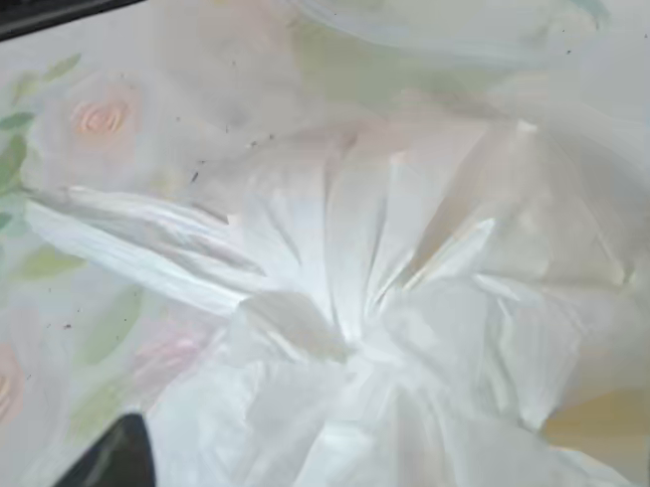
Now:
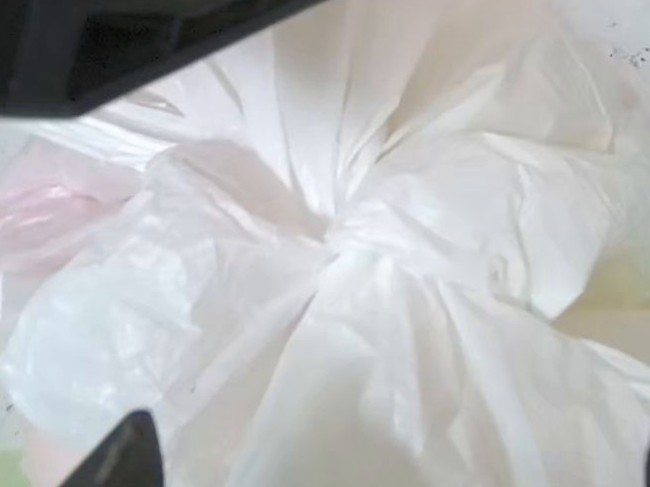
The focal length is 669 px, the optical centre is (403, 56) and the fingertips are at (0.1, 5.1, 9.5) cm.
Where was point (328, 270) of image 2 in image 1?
[349, 386]
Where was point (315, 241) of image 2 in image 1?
[337, 362]
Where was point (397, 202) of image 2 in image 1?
[397, 329]
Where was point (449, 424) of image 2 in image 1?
out of view
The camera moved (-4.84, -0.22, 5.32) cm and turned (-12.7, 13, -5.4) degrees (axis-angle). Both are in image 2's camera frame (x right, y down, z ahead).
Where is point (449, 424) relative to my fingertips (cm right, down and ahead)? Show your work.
In image 1: out of view, so can't triangulate
Depth ≈ 13.3 cm
Right of the camera ≈ 0.9 cm
Down from the camera ≈ 6.8 cm
Offset = (right, down, depth) - fingertips = (0.9, 6.8, 13.3) - (0.1, 5.1, 9.5) = (0.8, 1.7, 3.8) cm
If I closed now, would that point be between the fingertips? no
